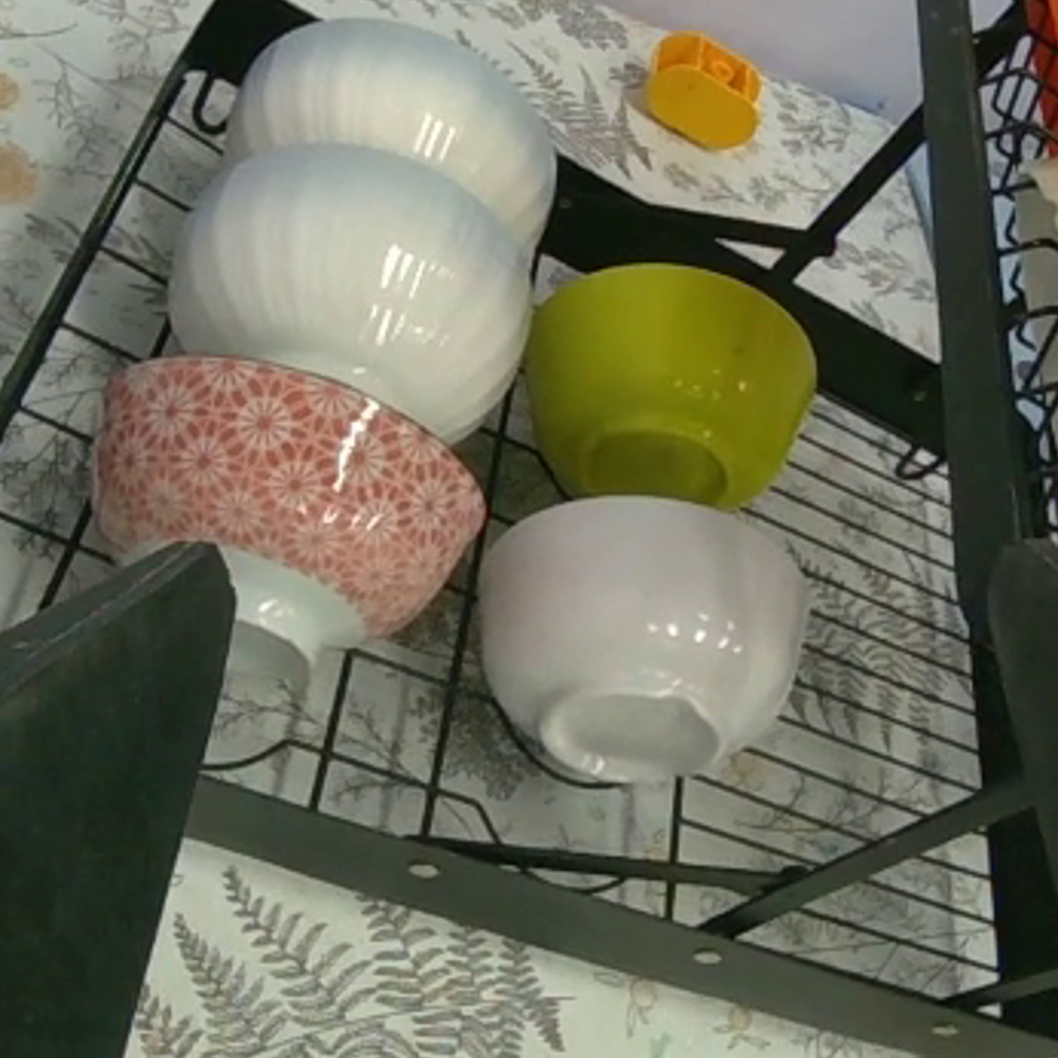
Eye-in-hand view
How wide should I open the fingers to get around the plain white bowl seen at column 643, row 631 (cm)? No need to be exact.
10 centimetres, roughly.
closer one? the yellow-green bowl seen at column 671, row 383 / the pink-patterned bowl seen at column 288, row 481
Pretty sure it's the pink-patterned bowl.
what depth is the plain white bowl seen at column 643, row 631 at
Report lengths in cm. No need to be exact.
39 centimetres from the camera.
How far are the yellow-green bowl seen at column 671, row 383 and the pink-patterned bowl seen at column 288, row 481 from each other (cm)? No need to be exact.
Somewhere around 16 centimetres.
